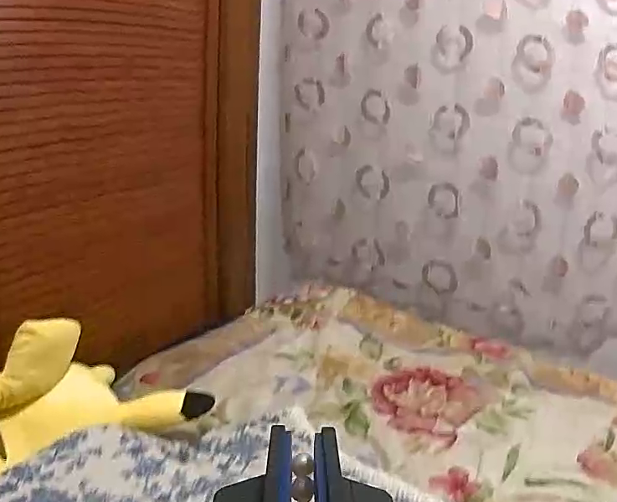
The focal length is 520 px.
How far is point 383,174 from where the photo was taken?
2.153m

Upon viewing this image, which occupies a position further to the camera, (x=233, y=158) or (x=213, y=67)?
(x=233, y=158)

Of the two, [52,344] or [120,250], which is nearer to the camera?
[52,344]

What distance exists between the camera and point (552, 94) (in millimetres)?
1735

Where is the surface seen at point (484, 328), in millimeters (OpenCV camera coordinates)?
(741, 311, 2067)

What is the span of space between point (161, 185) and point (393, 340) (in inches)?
28.83

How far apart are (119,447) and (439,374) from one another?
0.903m

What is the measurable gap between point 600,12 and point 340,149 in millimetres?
1248

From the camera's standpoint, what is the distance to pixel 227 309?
1.541m

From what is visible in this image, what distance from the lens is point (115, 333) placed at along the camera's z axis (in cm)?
115.3

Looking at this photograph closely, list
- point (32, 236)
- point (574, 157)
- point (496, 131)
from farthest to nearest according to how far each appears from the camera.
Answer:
point (496, 131) > point (574, 157) > point (32, 236)

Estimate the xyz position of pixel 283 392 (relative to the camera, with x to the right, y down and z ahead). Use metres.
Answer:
(-0.054, 0.305, 1.086)

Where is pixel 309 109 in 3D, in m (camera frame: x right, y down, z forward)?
(0.005, -0.635, 2.256)

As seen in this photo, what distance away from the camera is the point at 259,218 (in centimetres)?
244.0

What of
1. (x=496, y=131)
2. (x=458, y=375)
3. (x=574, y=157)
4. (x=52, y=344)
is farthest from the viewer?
(x=496, y=131)

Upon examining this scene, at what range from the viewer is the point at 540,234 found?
1870 millimetres

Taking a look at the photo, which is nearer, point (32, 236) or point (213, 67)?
point (32, 236)

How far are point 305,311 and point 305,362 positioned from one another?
9.07 inches

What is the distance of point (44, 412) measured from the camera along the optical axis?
0.672 m

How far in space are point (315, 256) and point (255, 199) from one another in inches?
14.98

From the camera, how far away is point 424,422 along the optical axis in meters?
1.028

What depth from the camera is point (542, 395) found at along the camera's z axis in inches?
44.30

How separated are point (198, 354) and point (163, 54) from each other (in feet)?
2.385
